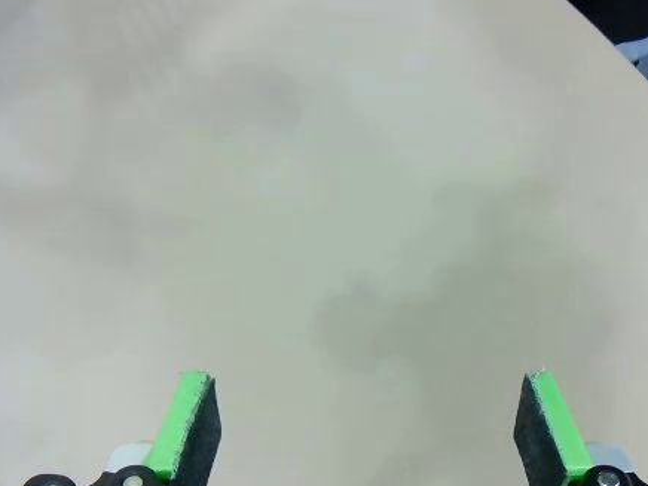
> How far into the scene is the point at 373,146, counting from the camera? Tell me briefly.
Depth: 34.9 centimeters.
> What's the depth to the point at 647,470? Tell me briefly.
I'd say 34.3 centimeters.
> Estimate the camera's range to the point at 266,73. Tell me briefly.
Estimated at 34.7 centimeters.
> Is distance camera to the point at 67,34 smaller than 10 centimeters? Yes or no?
no
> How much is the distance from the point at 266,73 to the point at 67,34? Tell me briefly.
Somewhere around 15.0 centimeters.
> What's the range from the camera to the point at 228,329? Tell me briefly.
The depth is 32.2 centimeters.
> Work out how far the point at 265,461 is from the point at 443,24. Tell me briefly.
About 32.8 centimeters.
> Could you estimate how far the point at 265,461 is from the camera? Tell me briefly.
I'd estimate 31.3 centimeters.
